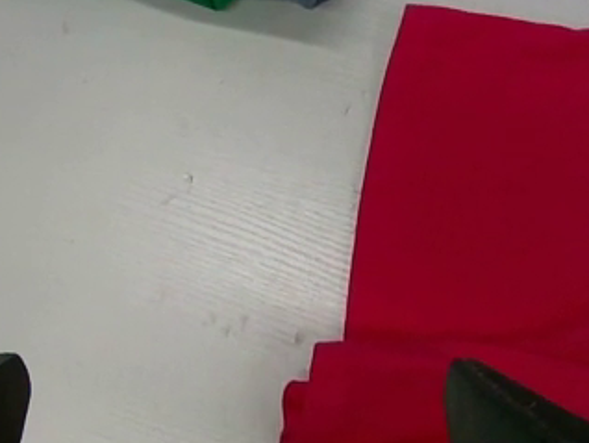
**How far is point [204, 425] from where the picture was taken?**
37.1 cm

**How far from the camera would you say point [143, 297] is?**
38.3 cm

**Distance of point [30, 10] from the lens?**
41.1 cm

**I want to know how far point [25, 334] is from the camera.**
38.5 cm

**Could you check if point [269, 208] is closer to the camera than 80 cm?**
yes

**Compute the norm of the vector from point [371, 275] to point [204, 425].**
11.7 cm

